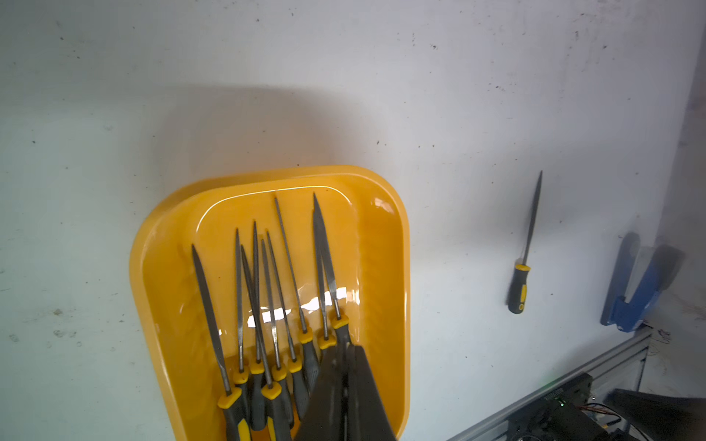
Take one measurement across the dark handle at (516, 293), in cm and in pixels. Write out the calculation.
Actual size: about 6.1 cm
Endpoints: (514, 313), (521, 264)
Size in the image = sqrt((521 - 514)^2 + (313 - 264)^2) = 49 px
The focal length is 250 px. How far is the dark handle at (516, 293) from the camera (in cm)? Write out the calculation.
Depth = focal length * actual size / size in the image = 250 * 6.1 / 49 = 31.1 cm
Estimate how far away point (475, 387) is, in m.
0.36
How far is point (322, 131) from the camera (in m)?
0.21
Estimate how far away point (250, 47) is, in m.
0.18
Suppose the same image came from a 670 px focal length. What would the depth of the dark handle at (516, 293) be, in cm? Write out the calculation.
Depth = focal length * actual size / size in the image = 670 * 6.1 / 49 = 83.4 cm
